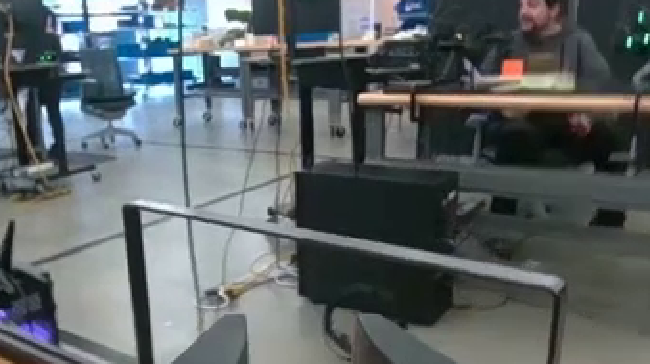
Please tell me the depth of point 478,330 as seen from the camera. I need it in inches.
Around 100.5 in.
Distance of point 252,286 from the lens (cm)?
It's about 299.4 cm away.
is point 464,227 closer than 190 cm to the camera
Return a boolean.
false
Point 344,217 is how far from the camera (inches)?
102.8 in, roughly.
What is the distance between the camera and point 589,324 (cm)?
About 258.9 cm.
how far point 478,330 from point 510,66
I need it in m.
approx 1.234 m
